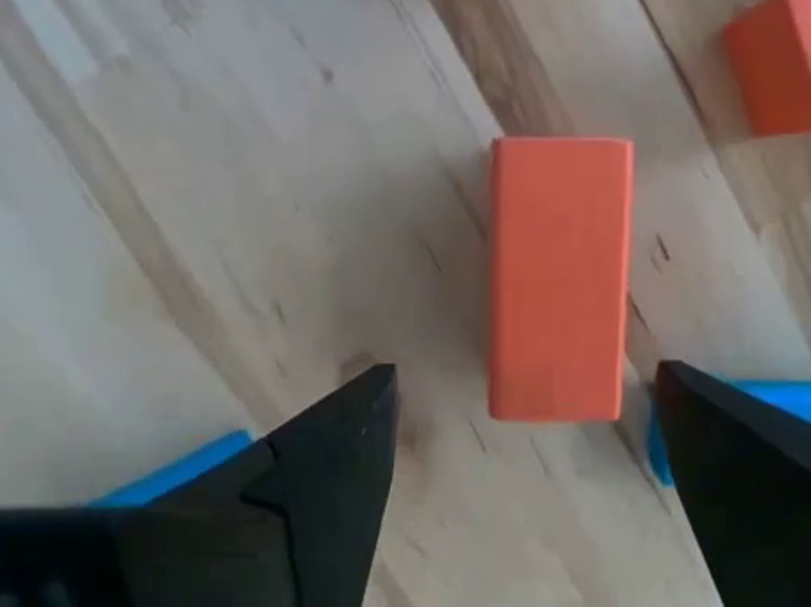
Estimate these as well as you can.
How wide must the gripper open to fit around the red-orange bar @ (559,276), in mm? 29
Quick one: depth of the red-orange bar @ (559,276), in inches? 4.8
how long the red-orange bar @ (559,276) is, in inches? 2.4
